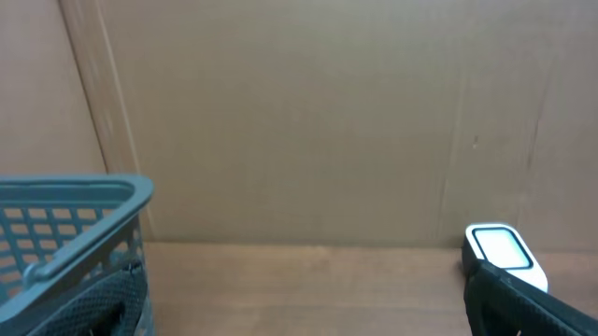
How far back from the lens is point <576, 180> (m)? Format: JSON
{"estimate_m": 0.556}

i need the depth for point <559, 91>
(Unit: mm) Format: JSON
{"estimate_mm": 508}

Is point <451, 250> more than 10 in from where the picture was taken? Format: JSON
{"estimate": true}

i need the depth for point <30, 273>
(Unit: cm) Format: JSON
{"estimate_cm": 20.5}

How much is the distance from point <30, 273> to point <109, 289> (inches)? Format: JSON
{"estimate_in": 7.6}

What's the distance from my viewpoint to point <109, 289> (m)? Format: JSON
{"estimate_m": 0.075}

